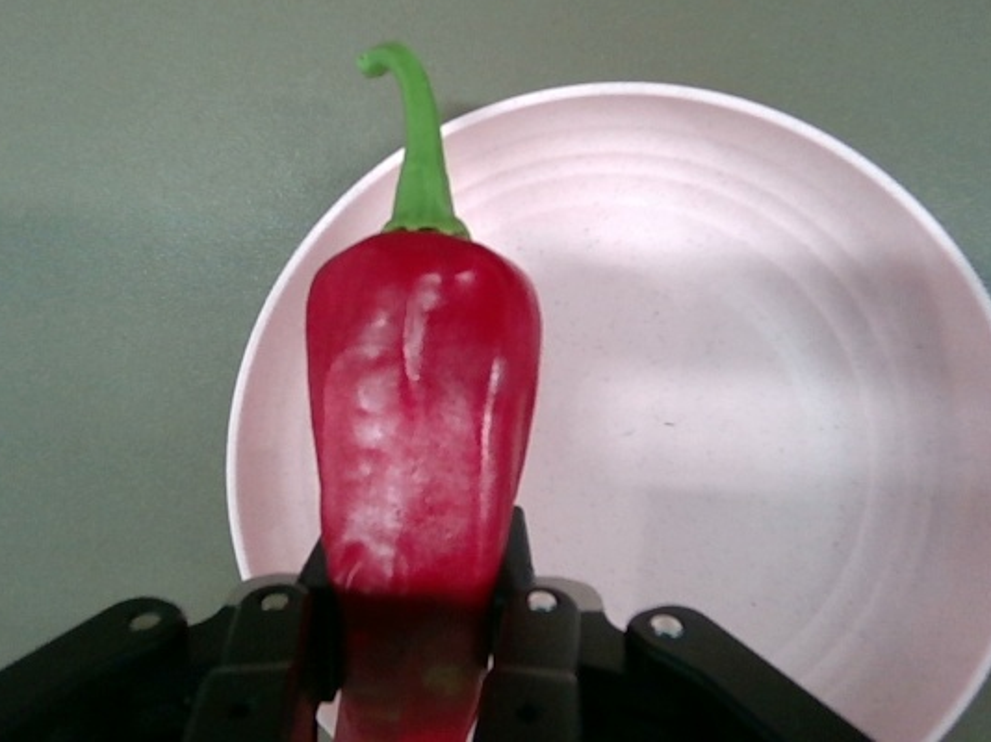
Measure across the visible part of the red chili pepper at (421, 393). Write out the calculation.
Real size ≈ 3.4 cm
Endpoints: (310, 393), (533, 393)
Size in pixels = 533 − 310 = 223 px
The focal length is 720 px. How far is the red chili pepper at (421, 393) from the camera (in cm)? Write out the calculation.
Distance from the camera = focal length × real size ÷ size in pixels = 720 × 3.4 ÷ 223 = 11.0 cm
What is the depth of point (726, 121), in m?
0.174
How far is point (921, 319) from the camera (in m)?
0.175
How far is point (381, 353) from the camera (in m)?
0.104
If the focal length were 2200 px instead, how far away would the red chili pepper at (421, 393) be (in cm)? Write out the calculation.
Distance from the camera = focal length × real size ÷ size in pixels = 2200 × 3.4 ÷ 223 = 33.5 cm
